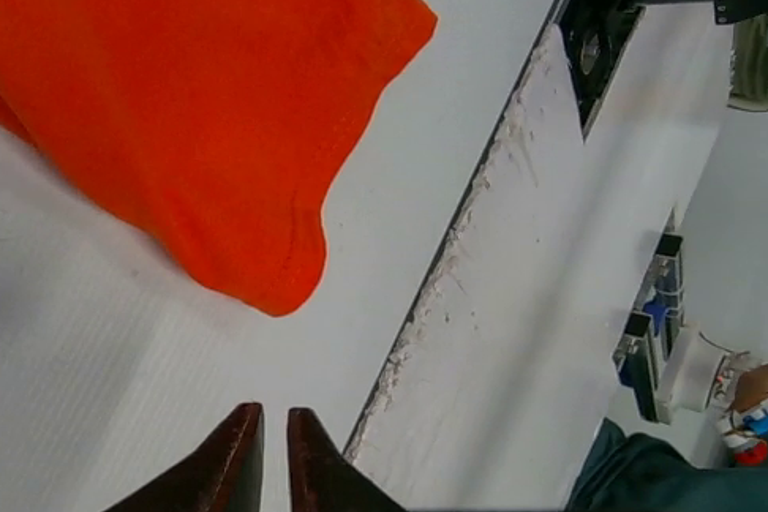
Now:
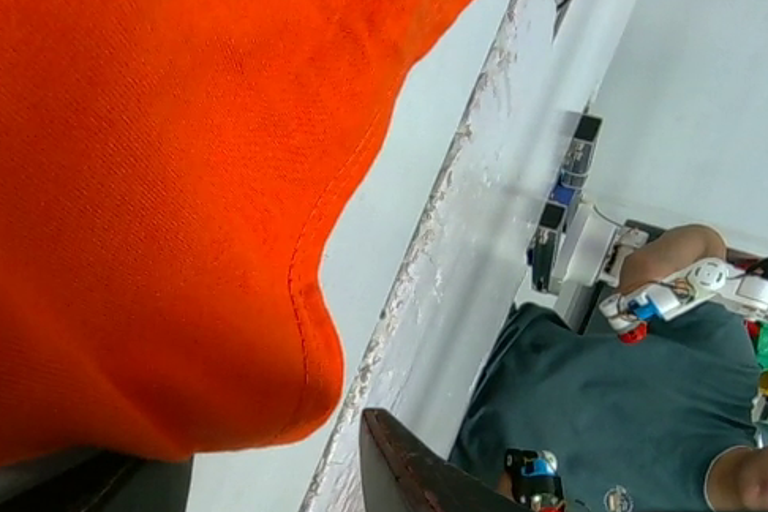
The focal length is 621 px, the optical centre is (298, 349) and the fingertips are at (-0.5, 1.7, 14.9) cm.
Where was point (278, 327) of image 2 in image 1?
[275, 218]
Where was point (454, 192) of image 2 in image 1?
[477, 231]
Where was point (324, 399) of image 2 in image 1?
[303, 279]
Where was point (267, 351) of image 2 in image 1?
[264, 228]
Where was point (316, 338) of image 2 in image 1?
[306, 242]
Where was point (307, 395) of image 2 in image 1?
[287, 274]
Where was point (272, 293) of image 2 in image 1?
[276, 197]
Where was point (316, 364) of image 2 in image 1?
[300, 256]
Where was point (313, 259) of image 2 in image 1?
[315, 196]
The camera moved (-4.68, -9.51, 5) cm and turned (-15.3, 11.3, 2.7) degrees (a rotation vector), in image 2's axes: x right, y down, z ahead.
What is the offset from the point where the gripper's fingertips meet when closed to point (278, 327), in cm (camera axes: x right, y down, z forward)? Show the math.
Same point in image 1: (275, 218)
Lens distortion: small
Without the rotation = (275, 218) rotated by (15.3, -11.3, -2.7) degrees = (129, 27)
Disparity in y = 27 − 327 = -300 px
Pixels from centre = 27 − 349 = -322 px
Depth = (focal length × move down − pixels from centre × move ahead) ÷ disparity = (621 × (-9.51) − (-322) × 5) ÷ (-300) = (-5905.71 − (-1610)) ÷ (-300) = -4295.71 ÷ (-300) = 14.3 cm
Right of the camera = (x − centre x) × depth ÷ focal length = (278 − 298) × 14.3 ÷ 621 = -0.5 cm
Down from the camera = (y − centre y) × depth ÷ focal length = (327 − 349) × 14.3 ÷ 621 = -0.5 cm
From the fingertips = (right, down, depth) − fingertips = (-0.5, -0.5, 14.3) − (-0.5, 1.7, 14.9) = (0.0, -2.2, -0.6) cm
If I closed now, would that point be between the fingertips? no
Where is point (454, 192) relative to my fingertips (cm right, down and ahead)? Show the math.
Same point in image 1: (477, 231)
Lens distortion: small
Without the rotation = (477, 231) rotated by (15.3, -11.3, -2.7) degrees = (350, 47)
Disparity in y = 47 − 192 = -145 px
Pixels from centre = 47 − 349 = -302 px
Depth = (focal length × move down − pixels from centre × move ahead) ÷ disparity = (621 × (-9.51) − (-302) × 5) ÷ (-145) = (-5905.71 − (-1510)) ÷ (-145) = -4395.71 ÷ (-145) = 30.3 cm
Right of the camera = (x − centre x) × depth ÷ focal length = (454 − 298) × 30.3 ÷ 621 = 7.6 cm
Down from the camera = (y − centre y) × depth ÷ focal length = (192 − 349) × 30.3 ÷ 621 = -7.7 cm
From the fingertips = (right, down, depth) − fingertips = (7.6, -7.7, 30.3) − (-0.5, 1.7, 14.9) = (8.1, -9.4, 15.4) cm
If I closed now, would that point be between the fingertips? no
